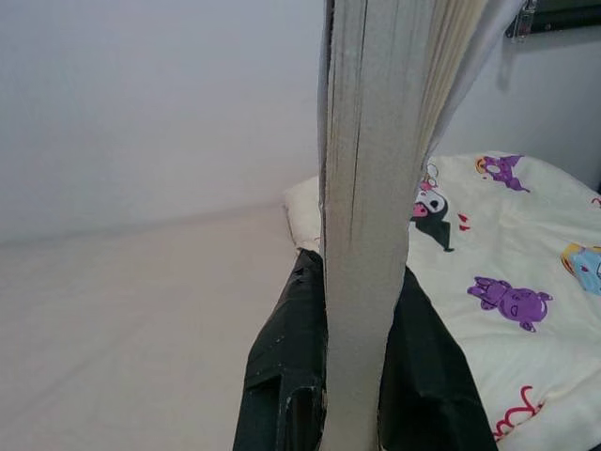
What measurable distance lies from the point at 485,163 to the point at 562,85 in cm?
30.2

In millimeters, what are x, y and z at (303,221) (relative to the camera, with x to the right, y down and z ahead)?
(3, -7, 769)

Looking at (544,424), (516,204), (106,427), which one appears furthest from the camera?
(516,204)

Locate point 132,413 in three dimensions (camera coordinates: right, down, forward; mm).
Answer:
(-235, 262, 527)

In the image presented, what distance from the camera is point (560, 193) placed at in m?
0.794

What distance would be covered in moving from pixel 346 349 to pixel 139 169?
871 mm

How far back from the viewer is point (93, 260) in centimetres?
81.8

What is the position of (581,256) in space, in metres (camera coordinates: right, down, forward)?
(0.464, 0.053, 0.628)

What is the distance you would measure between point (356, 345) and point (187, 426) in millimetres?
528

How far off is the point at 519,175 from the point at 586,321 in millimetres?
414

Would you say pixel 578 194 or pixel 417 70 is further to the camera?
pixel 578 194

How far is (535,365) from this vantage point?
40.0 cm

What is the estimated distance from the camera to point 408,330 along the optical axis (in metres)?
0.065

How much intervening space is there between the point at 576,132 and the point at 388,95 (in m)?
1.199

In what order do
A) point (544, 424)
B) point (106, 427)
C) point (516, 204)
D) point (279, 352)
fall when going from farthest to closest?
point (516, 204), point (106, 427), point (544, 424), point (279, 352)

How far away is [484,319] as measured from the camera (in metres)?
0.527

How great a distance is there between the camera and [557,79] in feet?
3.006

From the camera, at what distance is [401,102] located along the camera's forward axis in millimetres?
63

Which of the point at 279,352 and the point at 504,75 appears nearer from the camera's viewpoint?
the point at 279,352

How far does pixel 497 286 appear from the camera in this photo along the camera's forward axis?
584mm

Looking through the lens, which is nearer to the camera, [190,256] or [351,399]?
[351,399]

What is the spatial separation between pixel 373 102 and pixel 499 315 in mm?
557

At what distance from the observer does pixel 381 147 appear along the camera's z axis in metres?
0.065
